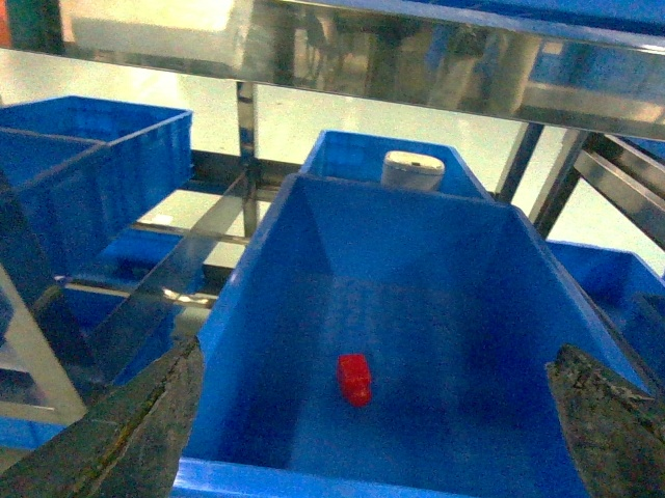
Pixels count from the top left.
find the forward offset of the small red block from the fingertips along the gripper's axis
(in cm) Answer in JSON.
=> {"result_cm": 26.7}
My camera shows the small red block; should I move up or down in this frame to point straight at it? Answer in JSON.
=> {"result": "down"}
